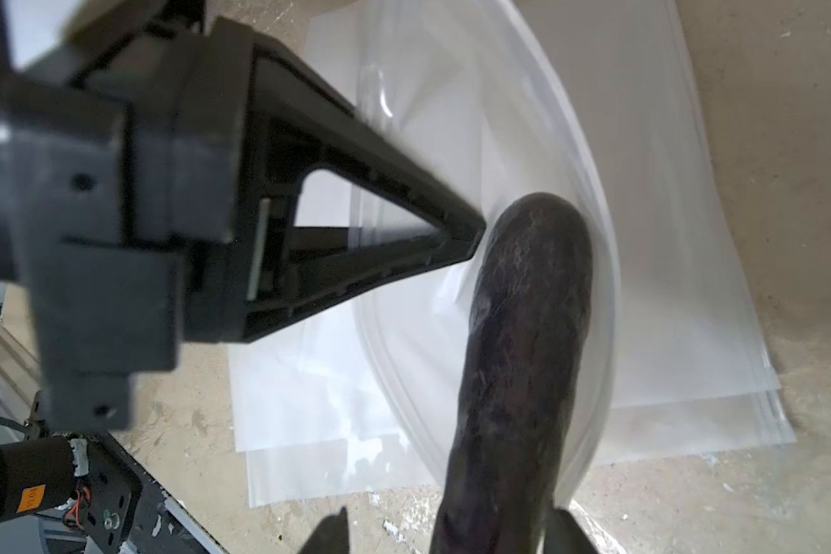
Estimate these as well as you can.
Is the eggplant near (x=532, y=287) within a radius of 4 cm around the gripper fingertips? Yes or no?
no
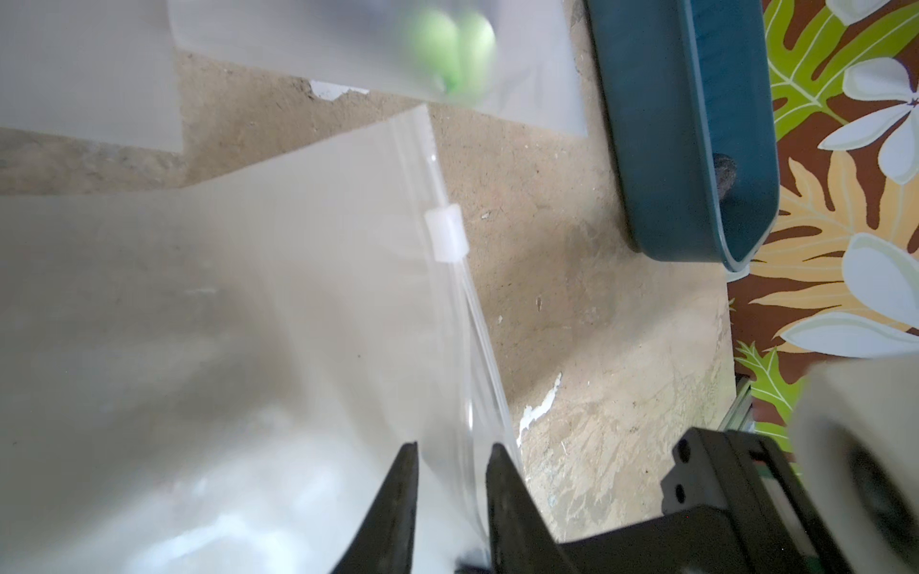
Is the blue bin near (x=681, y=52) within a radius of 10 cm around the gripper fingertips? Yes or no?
no
